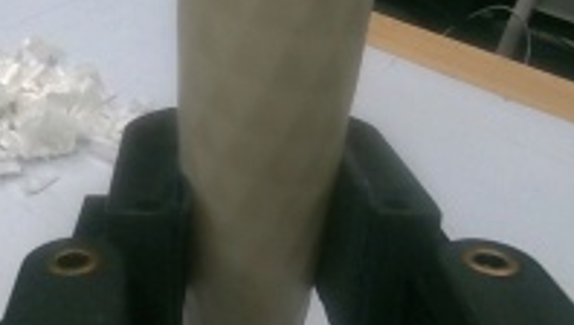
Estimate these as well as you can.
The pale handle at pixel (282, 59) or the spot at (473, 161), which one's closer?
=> pale handle at pixel (282, 59)
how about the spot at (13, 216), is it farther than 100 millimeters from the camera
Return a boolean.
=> True
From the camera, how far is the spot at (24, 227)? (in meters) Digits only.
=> 0.297
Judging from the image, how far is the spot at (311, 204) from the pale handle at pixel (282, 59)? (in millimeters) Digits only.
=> 24
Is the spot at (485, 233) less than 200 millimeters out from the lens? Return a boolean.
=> False
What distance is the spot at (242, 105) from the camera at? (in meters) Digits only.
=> 0.075
